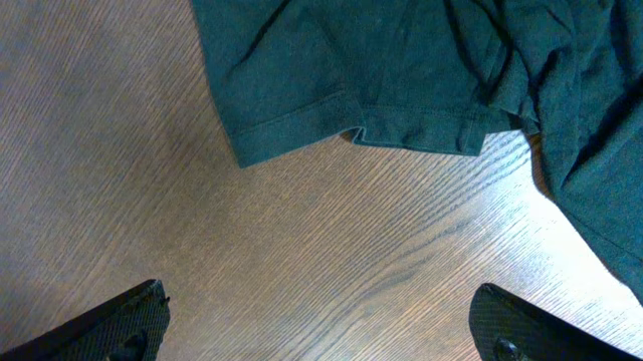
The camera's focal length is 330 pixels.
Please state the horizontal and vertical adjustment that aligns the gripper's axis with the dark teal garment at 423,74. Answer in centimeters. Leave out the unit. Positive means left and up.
[-6.2, 4.7]
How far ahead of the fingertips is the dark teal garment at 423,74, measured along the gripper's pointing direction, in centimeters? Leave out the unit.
13.4
